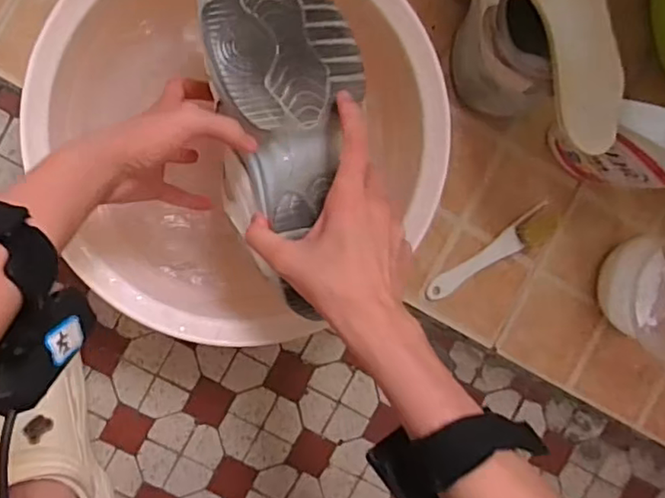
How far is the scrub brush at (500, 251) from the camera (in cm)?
64.2
